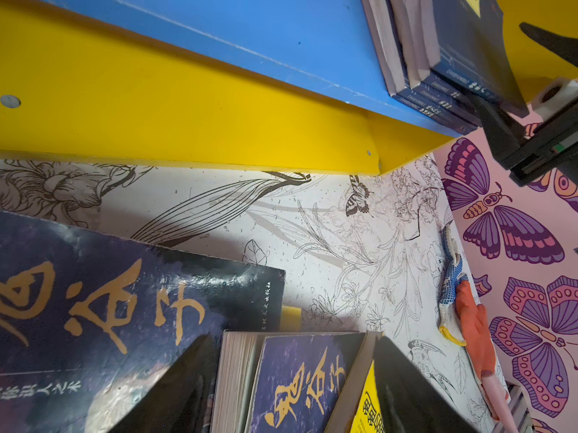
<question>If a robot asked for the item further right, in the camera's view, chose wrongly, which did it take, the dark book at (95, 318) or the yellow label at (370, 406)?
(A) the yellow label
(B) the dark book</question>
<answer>B</answer>
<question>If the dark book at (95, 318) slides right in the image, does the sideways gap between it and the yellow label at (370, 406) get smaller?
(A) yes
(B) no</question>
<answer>A</answer>
